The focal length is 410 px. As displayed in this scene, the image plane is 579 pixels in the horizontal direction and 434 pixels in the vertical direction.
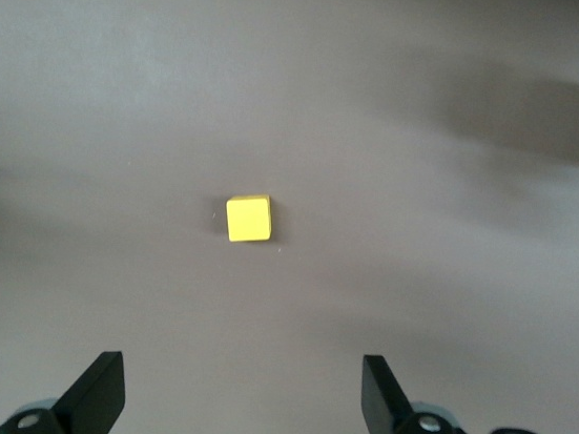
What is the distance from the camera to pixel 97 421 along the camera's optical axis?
12.5 centimetres

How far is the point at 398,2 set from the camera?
495 millimetres

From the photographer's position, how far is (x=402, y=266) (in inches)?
21.50

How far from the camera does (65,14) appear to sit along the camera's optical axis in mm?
497

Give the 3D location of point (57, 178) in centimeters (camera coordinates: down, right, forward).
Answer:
(-5.2, -31.0, 52.9)

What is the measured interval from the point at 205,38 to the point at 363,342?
450 mm

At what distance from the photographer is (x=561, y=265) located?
545 mm

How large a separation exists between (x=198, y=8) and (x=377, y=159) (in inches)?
11.50

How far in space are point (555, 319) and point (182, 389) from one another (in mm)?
524

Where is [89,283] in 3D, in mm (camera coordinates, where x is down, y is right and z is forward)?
(92, -277, 552)

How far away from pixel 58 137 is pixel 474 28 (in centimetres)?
54.4

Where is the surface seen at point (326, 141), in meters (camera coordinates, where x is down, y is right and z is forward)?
(-0.096, 0.046, 0.521)

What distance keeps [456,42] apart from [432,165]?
0.496ft

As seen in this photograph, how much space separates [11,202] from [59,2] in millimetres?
268

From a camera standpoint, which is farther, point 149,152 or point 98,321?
point 98,321

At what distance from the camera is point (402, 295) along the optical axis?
55.2 cm

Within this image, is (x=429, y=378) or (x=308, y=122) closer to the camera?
(x=308, y=122)

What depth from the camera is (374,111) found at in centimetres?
51.5

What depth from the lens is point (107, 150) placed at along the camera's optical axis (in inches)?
20.59

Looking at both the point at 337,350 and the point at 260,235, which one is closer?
the point at 260,235

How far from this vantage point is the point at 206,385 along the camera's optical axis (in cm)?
57.5
